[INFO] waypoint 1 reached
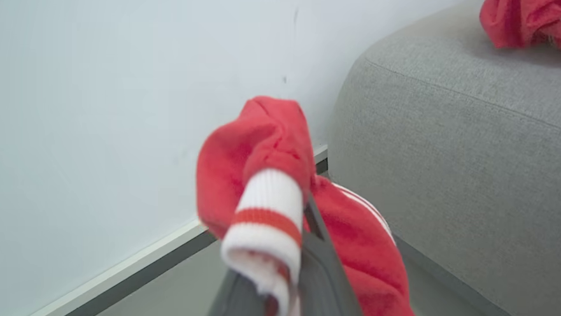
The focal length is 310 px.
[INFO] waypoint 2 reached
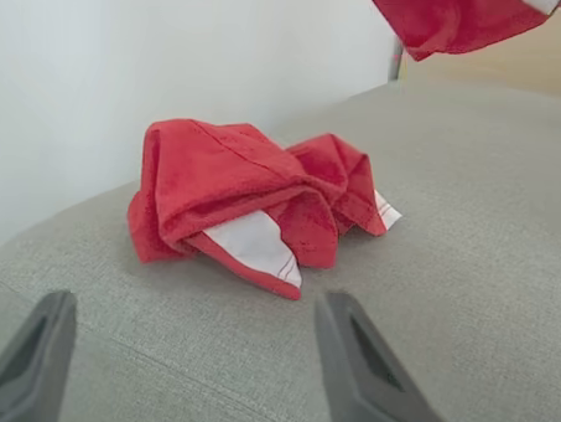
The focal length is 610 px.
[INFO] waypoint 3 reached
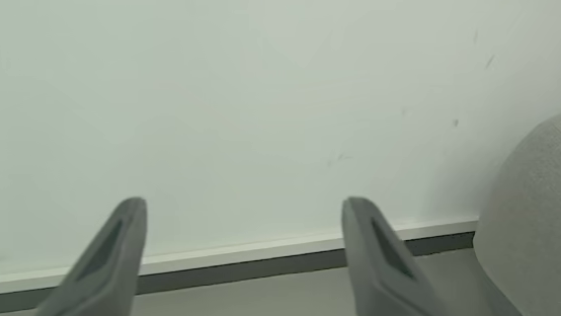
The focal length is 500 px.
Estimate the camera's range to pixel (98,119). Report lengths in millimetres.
approximately 604 mm
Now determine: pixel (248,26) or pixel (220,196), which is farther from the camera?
pixel (220,196)
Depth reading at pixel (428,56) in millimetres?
approximately 694 mm
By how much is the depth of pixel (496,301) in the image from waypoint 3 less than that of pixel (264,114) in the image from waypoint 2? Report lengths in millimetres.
400 mm
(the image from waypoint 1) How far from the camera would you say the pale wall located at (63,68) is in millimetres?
approximately 320 mm
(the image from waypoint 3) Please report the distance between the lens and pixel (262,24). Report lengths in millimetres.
approximately 609 mm
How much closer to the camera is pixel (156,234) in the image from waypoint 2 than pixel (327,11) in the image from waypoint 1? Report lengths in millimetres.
86 mm
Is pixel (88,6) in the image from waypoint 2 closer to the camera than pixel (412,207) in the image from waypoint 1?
nope
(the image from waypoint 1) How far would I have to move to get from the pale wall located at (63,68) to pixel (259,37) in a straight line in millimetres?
approximately 249 mm
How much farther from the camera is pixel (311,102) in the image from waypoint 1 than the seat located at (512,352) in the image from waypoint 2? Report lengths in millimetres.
184 mm
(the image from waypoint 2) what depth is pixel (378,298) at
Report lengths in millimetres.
approximately 434 mm
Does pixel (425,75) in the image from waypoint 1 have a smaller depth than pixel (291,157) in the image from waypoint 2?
yep
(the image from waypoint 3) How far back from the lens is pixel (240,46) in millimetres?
approximately 616 mm
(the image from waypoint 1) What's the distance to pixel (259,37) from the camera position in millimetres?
approximately 453 mm
